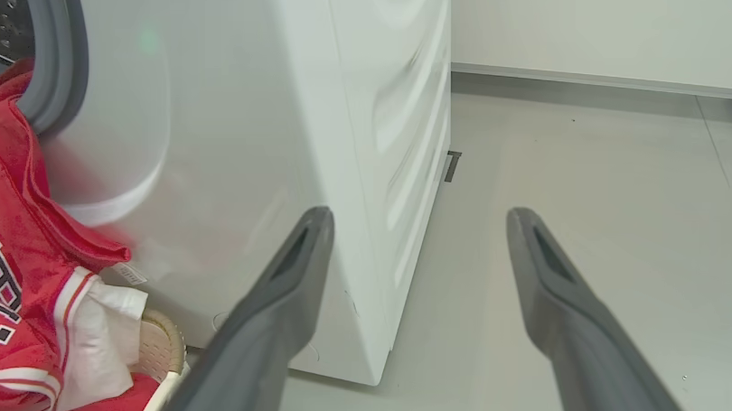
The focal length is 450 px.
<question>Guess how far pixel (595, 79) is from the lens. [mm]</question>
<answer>800</answer>
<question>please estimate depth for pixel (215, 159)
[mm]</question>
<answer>286</answer>
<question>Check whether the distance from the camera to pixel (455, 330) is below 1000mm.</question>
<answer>yes</answer>
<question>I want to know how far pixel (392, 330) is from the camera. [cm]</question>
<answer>51.1</answer>
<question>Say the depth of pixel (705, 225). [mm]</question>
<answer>616</answer>
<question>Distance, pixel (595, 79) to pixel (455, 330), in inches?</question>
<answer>22.0</answer>
